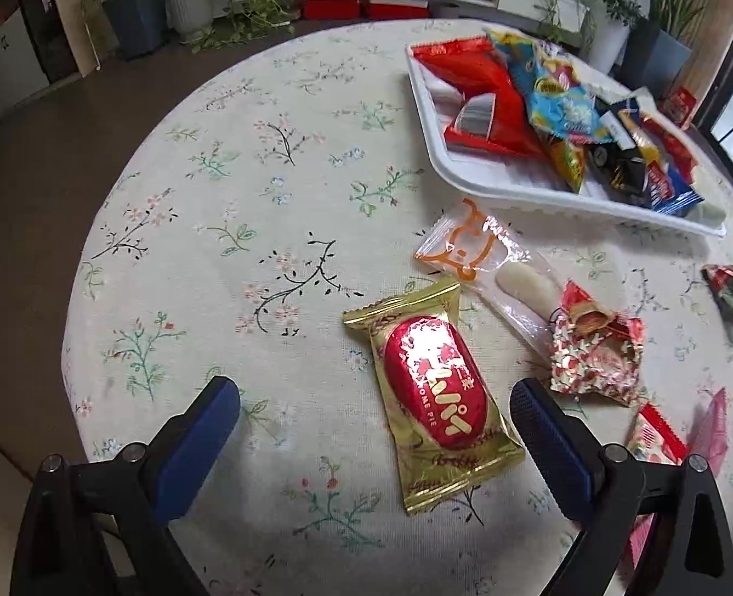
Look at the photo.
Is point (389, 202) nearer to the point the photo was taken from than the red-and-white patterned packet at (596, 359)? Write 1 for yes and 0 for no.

0

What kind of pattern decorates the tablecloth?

It has small flowers and leafy sprigs scattered on a pale background.

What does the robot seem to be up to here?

It seems to be reaching to pick up a wrapped snack from the table.

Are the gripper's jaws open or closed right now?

They are open.

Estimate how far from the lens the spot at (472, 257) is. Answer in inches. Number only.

6.1

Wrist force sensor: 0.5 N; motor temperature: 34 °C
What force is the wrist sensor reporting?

0.5 N

